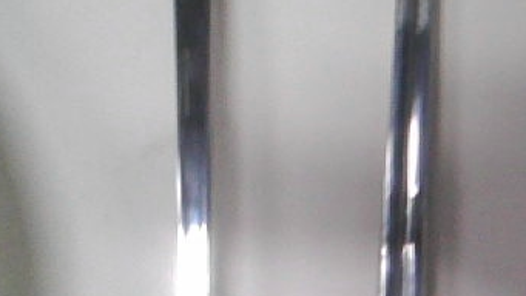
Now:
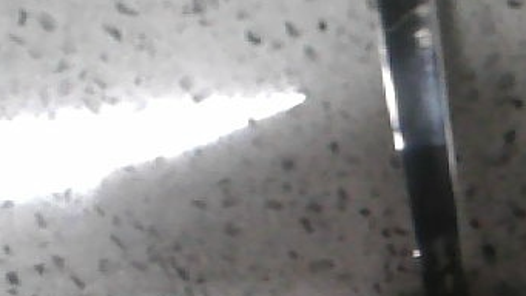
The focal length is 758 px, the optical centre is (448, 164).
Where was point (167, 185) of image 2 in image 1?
out of view
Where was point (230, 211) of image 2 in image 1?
out of view
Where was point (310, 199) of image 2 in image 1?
out of view
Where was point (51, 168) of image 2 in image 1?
out of view
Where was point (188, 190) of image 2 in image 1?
out of view
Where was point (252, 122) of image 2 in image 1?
out of view
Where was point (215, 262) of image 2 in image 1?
out of view
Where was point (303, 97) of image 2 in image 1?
out of view
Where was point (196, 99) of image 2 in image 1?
out of view
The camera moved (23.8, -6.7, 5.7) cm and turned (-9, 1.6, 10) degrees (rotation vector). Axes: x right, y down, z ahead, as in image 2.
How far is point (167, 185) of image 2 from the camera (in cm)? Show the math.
In image 1: out of view, so can't triangulate
Estimated depth ≈ 11.4 cm
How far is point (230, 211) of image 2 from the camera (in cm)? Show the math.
In image 1: out of view, so can't triangulate
Estimated depth ≈ 11.6 cm
